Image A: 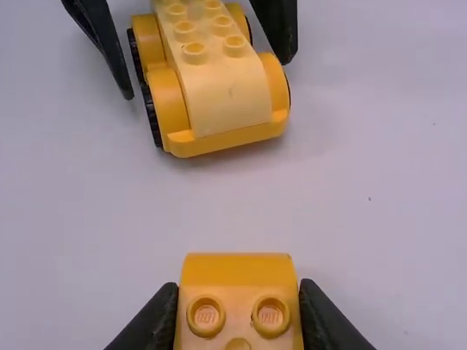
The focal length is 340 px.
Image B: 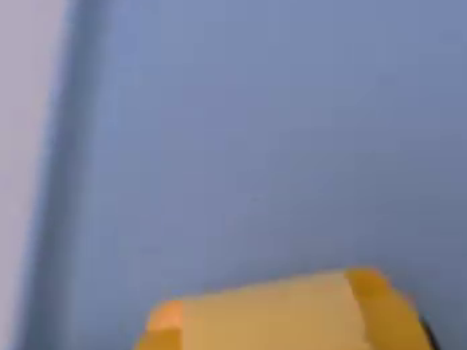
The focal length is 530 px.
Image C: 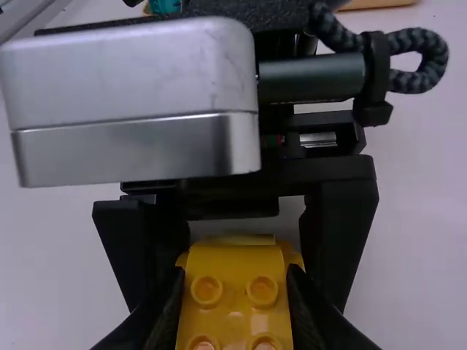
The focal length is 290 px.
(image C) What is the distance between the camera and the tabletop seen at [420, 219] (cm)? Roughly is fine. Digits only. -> 16
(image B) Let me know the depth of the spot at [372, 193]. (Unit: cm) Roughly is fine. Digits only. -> 14
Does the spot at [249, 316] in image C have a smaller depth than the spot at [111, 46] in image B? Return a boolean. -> True
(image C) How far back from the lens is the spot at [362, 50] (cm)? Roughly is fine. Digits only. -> 7
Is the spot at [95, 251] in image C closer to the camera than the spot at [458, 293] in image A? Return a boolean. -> False
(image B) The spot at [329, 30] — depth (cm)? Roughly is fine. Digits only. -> 15
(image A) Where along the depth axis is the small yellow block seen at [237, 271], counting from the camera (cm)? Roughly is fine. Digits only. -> 9
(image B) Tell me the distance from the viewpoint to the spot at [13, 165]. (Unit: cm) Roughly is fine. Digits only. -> 15
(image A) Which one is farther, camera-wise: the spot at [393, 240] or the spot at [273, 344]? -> spot at [393, 240]
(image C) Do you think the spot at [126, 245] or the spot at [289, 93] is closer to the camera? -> spot at [289, 93]
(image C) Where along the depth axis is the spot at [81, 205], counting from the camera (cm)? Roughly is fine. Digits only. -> 19
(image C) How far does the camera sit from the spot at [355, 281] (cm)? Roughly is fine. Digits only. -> 14
